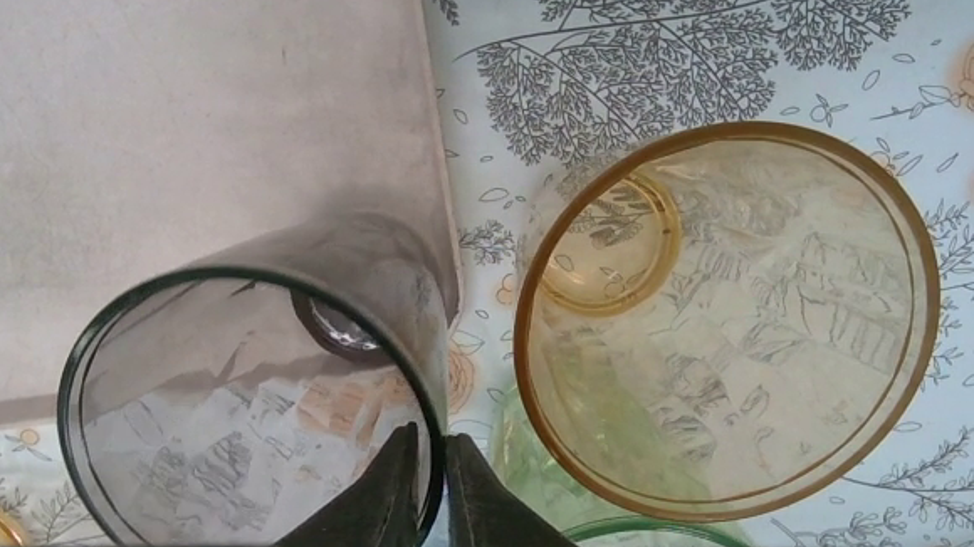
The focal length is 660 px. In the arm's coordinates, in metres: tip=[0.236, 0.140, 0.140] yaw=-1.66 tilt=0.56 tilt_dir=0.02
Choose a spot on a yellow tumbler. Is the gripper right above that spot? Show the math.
Yellow tumbler: at (739, 348)
Going straight down, the gripper lands at: (459, 311)
Gap right in the picture ≈ 0.118 m
Gap up in the picture ≈ -0.016 m
Picture right, in the arm's axes = (cos(yaw), sin(yaw)) = (cos(-1.66), sin(-1.66)) = (-0.089, -0.996)
Picture up, in the arm's axes = (-sin(yaw), cos(yaw)) = (0.996, -0.089)
Move = gap right × picture right + gap up × picture up = 0.118 × (-0.089, -0.996) + (-0.016) × (0.996, -0.089) = (-0.026, -0.116) m
Target = tip + move = (0.236, 0.140) + (-0.026, -0.116) = (0.210, 0.024) m
Distance to move = √((-0.026)² + (-0.116)²) = 0.119 m
Lined up (within 0.02 m)? 0.119 ≥ 0.02, so no
